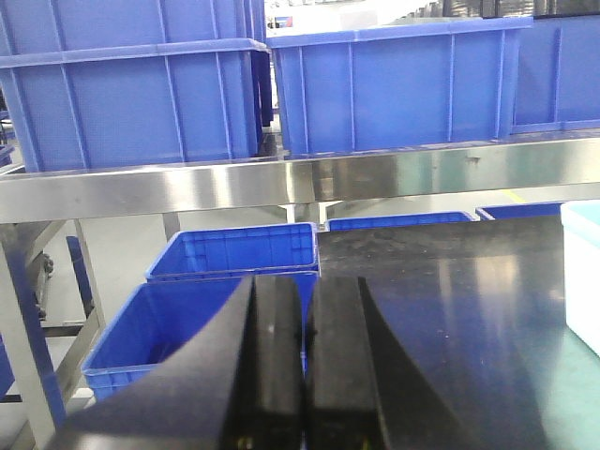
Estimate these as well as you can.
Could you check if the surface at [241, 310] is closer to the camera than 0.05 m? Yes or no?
no
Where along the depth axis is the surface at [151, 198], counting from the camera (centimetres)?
59.6 cm
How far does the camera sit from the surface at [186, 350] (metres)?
0.086 m
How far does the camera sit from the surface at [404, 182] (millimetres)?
587 mm
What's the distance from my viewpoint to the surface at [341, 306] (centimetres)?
10.2 cm
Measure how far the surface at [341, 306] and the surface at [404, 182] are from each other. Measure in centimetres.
50.5 cm
